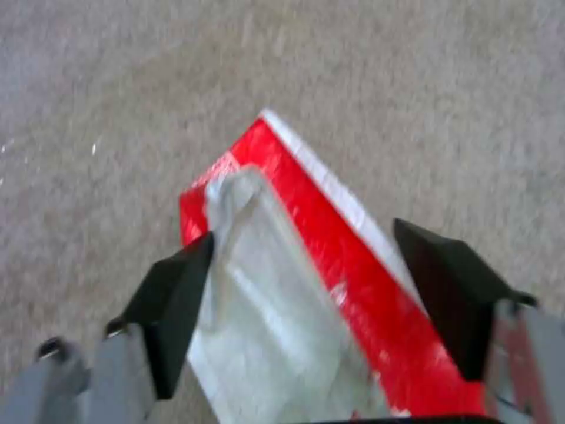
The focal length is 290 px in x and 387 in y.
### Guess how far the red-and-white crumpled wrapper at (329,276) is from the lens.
15.3cm

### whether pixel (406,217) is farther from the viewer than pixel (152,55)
No

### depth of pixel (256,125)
16.7cm

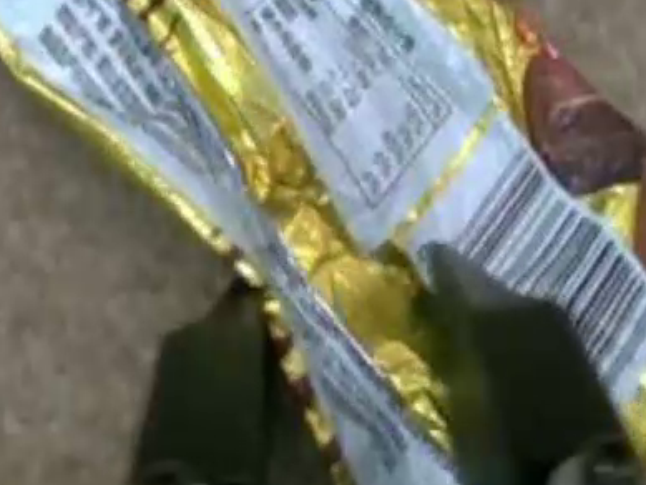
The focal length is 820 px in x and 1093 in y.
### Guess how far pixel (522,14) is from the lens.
13.8cm

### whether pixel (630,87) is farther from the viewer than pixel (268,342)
Yes

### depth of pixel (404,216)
12.1cm

